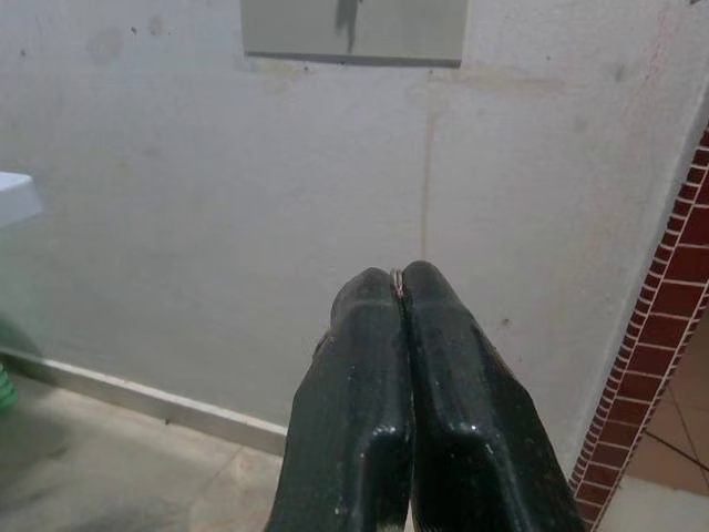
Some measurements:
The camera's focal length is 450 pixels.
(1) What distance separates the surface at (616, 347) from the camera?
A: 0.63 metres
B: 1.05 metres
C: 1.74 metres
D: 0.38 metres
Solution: A
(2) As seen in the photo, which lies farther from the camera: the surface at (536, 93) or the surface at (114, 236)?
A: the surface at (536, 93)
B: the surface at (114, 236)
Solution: B
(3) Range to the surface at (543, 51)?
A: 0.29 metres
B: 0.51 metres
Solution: B
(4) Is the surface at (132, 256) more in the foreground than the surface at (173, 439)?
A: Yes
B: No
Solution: A
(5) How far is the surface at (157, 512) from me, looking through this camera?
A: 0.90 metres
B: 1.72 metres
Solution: A
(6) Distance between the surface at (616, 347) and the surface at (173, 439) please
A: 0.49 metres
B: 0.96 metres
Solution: B
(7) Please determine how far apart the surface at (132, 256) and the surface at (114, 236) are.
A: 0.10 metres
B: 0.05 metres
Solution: B
